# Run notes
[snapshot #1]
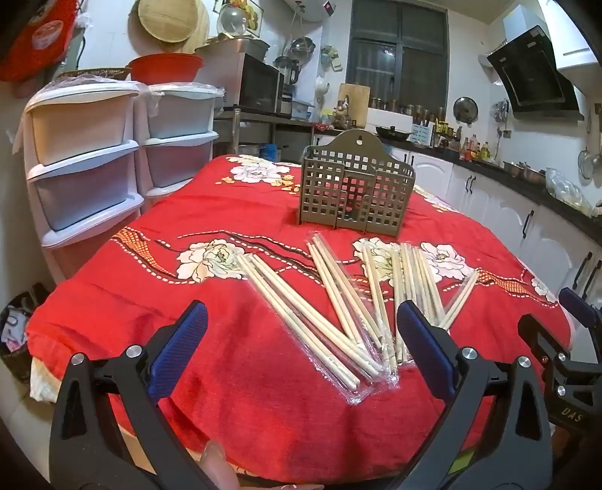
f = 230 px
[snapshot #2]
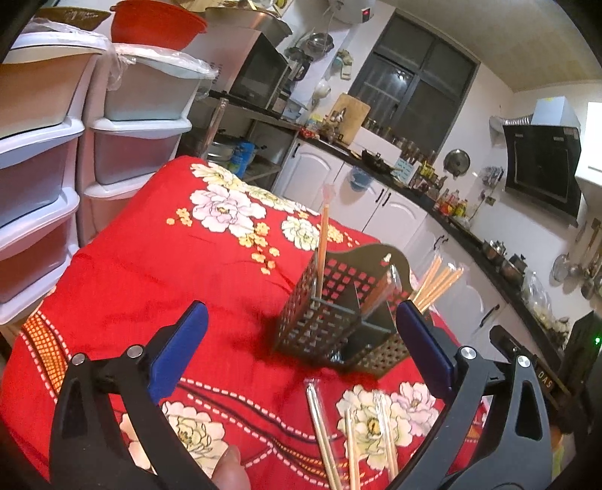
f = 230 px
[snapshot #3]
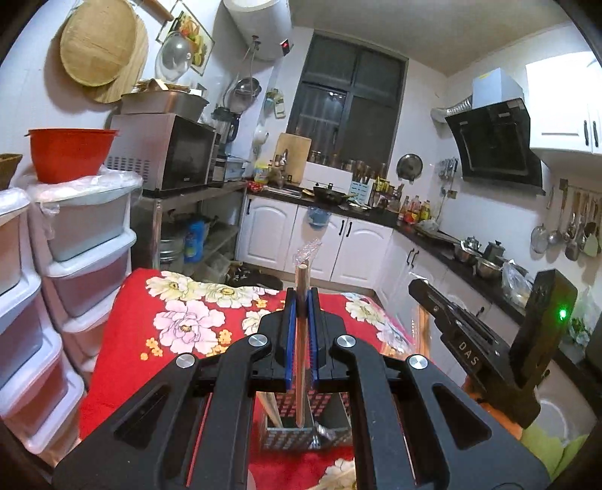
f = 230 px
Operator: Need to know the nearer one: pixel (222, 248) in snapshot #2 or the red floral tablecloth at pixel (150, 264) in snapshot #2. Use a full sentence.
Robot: In the comparison between pixel (222, 248) in snapshot #2 and the red floral tablecloth at pixel (150, 264) in snapshot #2, the closer to the camera is the red floral tablecloth at pixel (150, 264) in snapshot #2.
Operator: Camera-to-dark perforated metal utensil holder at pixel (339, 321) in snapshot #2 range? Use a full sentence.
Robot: Looking through the camera, the dark perforated metal utensil holder at pixel (339, 321) in snapshot #2 is about 23.0 centimetres away.
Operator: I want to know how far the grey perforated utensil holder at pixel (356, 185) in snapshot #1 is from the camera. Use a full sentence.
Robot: The distance from the camera to the grey perforated utensil holder at pixel (356, 185) in snapshot #1 comes out to 34.3 centimetres.
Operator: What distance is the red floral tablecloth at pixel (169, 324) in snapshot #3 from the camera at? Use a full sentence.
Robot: The red floral tablecloth at pixel (169, 324) in snapshot #3 sits 42.9 centimetres from the camera.
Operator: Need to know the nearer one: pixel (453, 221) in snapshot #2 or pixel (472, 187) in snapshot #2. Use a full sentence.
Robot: Between pixel (453, 221) in snapshot #2 and pixel (472, 187) in snapshot #2, the one that comes first in depth is pixel (453, 221) in snapshot #2.
